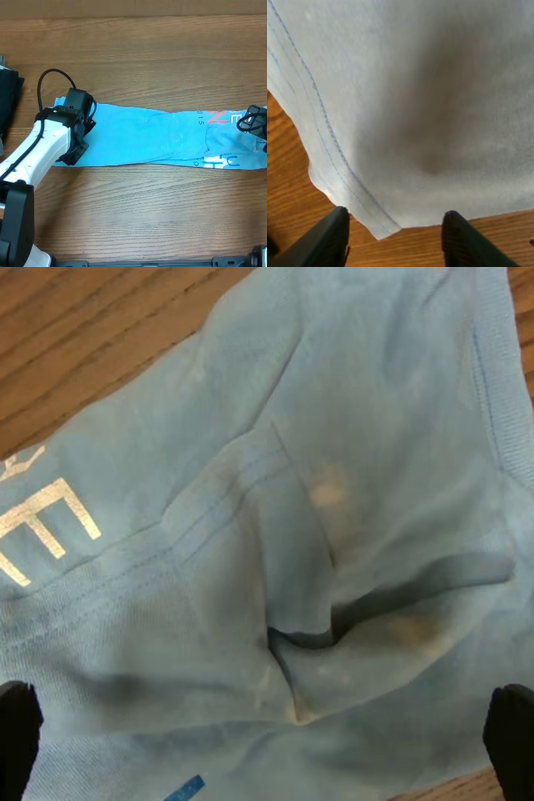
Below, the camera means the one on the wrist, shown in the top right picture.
Q1. aligned with the shirt at (456, 111) within 0.03 m?
A1. Nope.

Q2. Does the TCP fall short of the shirt at (456, 111) after 0.01 m along its heading?
A2. Yep.

